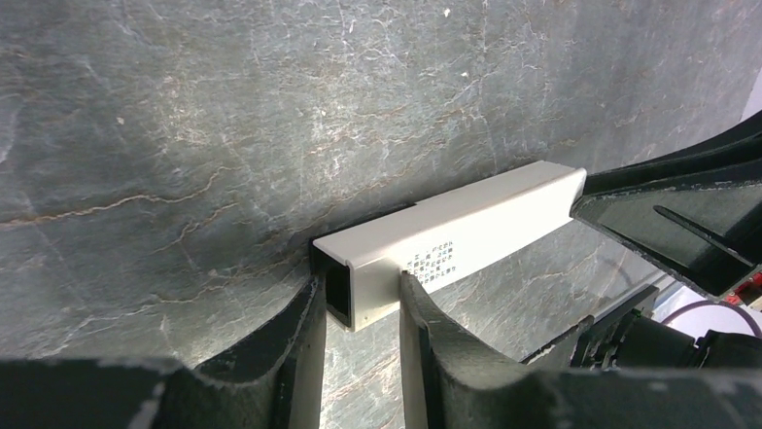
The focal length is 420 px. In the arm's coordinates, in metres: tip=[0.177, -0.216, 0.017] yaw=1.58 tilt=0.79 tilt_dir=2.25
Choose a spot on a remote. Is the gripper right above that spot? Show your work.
Remote: at (456, 232)
Where the gripper would land: (361, 286)
Error right in the picture ≈ 0.039 m
Error up in the picture ≈ 0.014 m
Picture right, in the arm's axes = (cos(yaw), sin(yaw)) = (cos(1.58), sin(1.58)) = (-0.009, 1.000)
Picture up, in the arm's axes = (-sin(yaw), cos(yaw)) = (-1.000, -0.009)
Move = error right * picture right + error up * picture up = 0.039 * (-0.009, 1.000) + 0.014 * (-1.000, -0.009) = (-0.014, 0.039) m
New position = tip + move = (0.177, -0.216) + (-0.014, 0.039) = (0.163, -0.177) m
Length of the move = sqrt((-0.014)^2 + 0.039^2) = 0.041 m
Lined up (within 0.02 m)? 0.041 >= 0.02, so no
